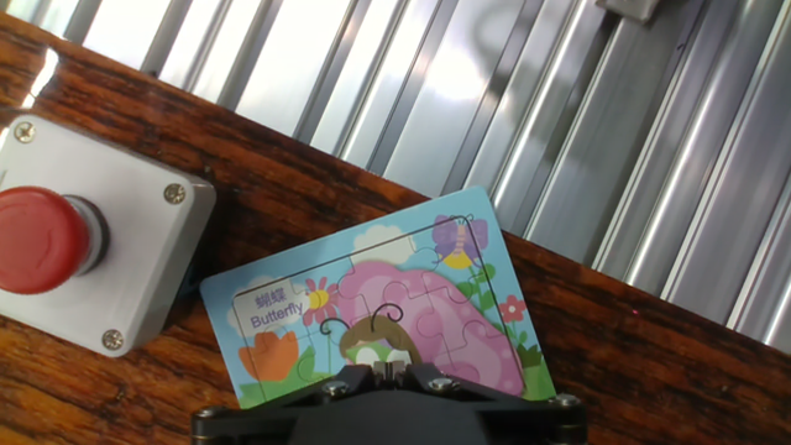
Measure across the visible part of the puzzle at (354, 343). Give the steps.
Physical size ≈ 14.7 cm
Endpoints: (233, 384), (519, 289)
Apparent size = sqrt((519 - 233)^2 + (384 - 289)^2) = 301 px
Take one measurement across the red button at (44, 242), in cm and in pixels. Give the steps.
Physical size ≈ 3.2 cm
Endpoints: (44, 189), (44, 291)
Apparent size = 291 - 189 = 102 px
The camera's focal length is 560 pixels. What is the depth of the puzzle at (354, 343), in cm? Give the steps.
Distance = focal length * physical size / apparent size = 560 * 14.7 / 301 = 27.3 cm
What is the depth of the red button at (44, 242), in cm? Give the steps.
Distance = focal length * physical size / apparent size = 560 * 3.2 / 102 = 17.6 cm
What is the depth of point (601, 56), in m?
0.287
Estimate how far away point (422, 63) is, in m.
0.283
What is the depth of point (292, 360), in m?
0.272
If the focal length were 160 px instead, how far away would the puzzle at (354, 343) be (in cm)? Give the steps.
Distance = focal length * physical size / apparent size = 160 * 14.7 / 301 = 7.8 cm
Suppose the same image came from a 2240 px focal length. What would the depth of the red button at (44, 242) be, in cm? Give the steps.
Distance = focal length * physical size / apparent size = 2240 * 3.2 / 102 = 70.3 cm
